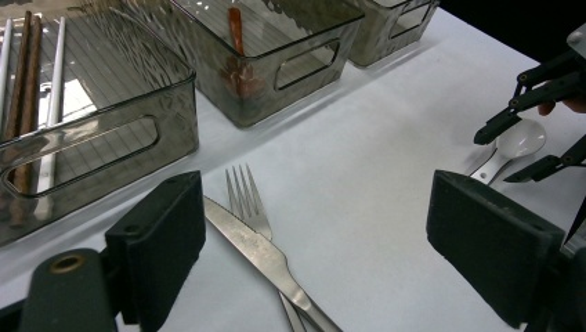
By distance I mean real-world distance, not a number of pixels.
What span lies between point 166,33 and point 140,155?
14.2cm

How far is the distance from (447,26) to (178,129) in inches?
18.81

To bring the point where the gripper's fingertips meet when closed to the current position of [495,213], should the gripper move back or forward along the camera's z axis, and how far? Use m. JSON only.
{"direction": "back", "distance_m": 0.043}

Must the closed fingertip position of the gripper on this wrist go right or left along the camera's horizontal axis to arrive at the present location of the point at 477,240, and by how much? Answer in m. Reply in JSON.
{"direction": "right", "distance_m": 0.038}

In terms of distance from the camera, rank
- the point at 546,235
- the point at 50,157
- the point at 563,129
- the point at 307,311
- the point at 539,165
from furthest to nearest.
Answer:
the point at 563,129 > the point at 539,165 > the point at 50,157 > the point at 307,311 > the point at 546,235

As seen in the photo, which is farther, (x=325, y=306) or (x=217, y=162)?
(x=217, y=162)

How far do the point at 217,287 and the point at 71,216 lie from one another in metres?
0.113

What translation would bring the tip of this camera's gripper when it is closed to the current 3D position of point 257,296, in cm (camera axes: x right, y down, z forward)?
(-3.3, 7.8, 8.3)

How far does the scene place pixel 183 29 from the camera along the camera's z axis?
26.0 centimetres

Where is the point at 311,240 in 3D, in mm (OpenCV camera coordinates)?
(14, 55, 226)

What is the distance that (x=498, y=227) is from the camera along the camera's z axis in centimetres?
7.0

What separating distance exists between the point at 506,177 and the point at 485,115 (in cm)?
9.4

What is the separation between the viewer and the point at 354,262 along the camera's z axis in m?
0.222

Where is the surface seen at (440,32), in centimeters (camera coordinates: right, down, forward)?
(23.5, -21.3, 47.5)

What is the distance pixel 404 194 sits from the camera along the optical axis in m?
0.267

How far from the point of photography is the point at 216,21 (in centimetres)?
37.6

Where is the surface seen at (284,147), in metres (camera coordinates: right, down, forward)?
(-0.008, -0.017, 0.275)

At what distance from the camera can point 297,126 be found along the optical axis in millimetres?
293

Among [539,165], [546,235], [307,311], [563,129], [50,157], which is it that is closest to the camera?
[546,235]

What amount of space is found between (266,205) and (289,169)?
0.041 metres

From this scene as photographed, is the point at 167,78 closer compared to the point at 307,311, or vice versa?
the point at 307,311

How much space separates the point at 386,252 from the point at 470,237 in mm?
162

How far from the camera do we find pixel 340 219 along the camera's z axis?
0.791ft

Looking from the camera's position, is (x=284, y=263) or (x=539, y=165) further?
(x=539, y=165)

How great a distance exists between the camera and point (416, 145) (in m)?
0.307

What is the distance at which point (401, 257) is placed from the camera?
230 mm

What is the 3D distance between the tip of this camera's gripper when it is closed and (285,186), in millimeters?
138
